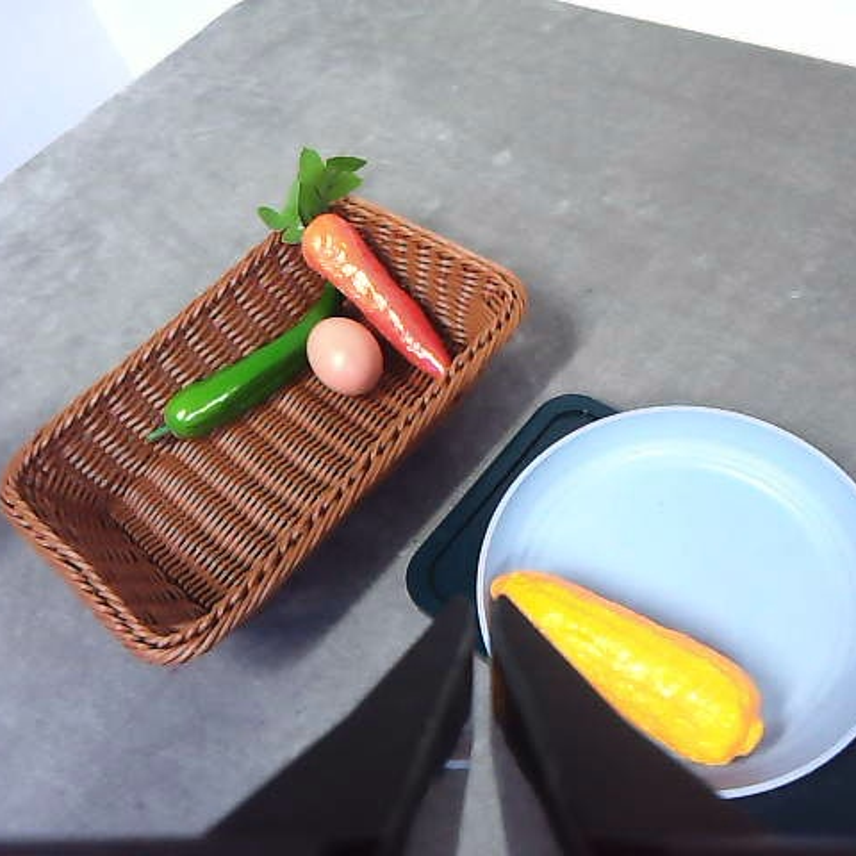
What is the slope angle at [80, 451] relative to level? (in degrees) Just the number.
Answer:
75
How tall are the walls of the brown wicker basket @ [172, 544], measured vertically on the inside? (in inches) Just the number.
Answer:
2
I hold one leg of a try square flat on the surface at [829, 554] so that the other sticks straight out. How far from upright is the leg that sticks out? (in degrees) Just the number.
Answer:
27
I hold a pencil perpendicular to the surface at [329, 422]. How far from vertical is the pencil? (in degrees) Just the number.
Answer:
1
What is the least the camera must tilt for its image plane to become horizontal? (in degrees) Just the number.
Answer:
37
